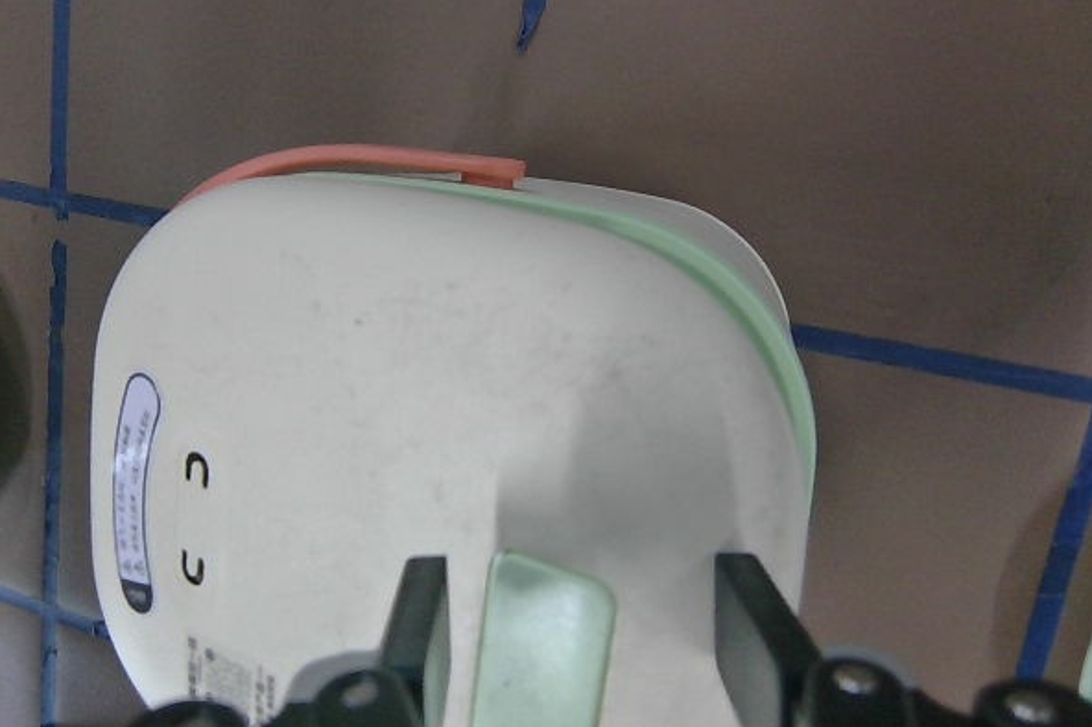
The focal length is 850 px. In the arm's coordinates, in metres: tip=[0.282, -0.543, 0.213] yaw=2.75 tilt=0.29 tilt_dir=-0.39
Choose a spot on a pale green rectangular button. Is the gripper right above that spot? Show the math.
Pale green rectangular button: pixel (545, 648)
Going straight down, the gripper lands at: (610, 548)
Gap right in the image: about -0.014 m
Gap up in the image: about -0.022 m
Image right, in the arm's axes = (cos(yaw), sin(yaw)) = (cos(2.75), sin(2.75)) = (-0.924, 0.382)
Image up, in the arm's axes = (-sin(yaw), cos(yaw)) = (-0.382, -0.924)
Move = gap right * image right + gap up * image up = -0.014 * (-0.924, 0.382) + (-0.022) * (-0.382, -0.924) = (0.021, 0.015) m
Target = tip + move = (0.282, -0.543) + (0.021, 0.015) = (0.303, -0.528) m
Length of the move = sqrt(0.021^2 + 0.015^2) = 0.026 m
Lined up (within 0.02 m)? 0.026 >= 0.02, so no
